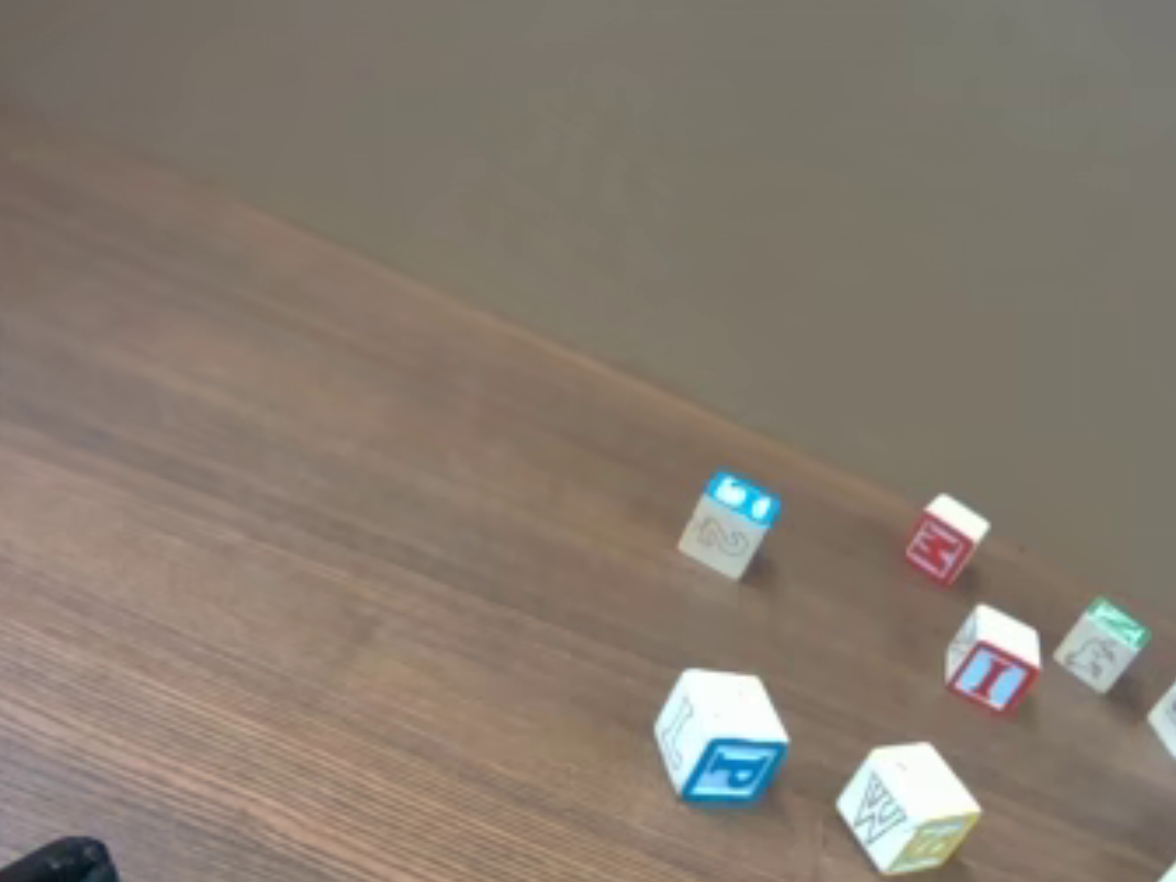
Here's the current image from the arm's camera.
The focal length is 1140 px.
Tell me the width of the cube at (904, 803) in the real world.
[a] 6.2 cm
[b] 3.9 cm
[b]
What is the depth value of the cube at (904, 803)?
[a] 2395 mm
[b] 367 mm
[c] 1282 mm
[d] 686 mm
[b]
